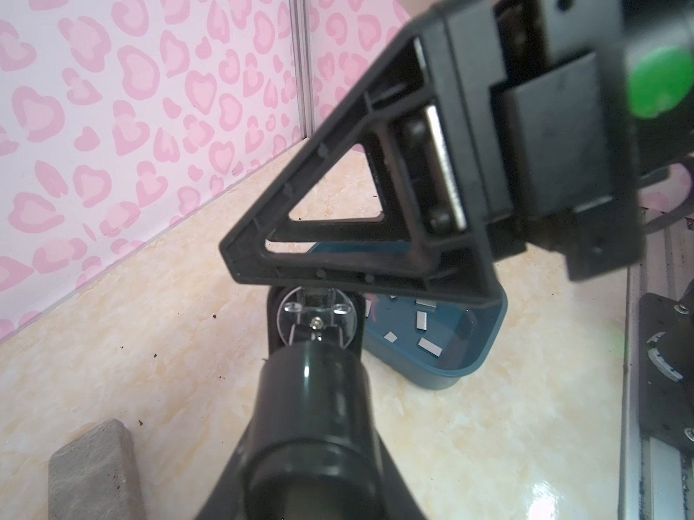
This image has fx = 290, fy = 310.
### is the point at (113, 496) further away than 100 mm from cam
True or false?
True

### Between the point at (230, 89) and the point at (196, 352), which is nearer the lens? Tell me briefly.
Going with the point at (196, 352).

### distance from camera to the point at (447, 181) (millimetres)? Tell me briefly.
It's roughly 72 mm from the lens.

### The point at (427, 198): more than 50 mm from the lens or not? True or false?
True

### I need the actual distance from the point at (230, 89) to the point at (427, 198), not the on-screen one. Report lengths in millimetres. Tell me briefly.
Best guess: 673 mm.

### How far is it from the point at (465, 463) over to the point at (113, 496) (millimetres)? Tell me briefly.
339 mm or so.

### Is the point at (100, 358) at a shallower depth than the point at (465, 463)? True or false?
False

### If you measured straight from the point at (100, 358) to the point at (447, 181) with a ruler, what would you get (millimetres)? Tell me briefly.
That's roughly 490 mm.

